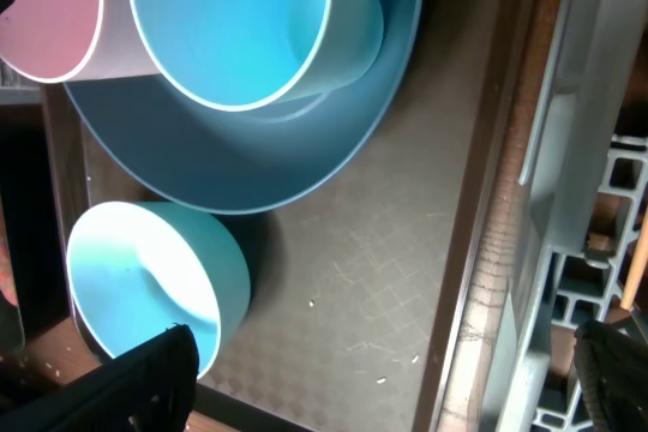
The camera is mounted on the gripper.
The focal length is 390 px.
| fingertip advance needed to reach the blue plate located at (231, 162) | 141 mm |
| fingertip advance needed to reach the pink cup | 107 mm |
| the blue plate side-to-side offset relative to the gripper | left: 85 mm |
| end effector line-up move for the pink cup | left: 133 mm, up: 70 mm |
| hand-cam up/down offset from the gripper's centerline to the blue plate | up: 6 mm |
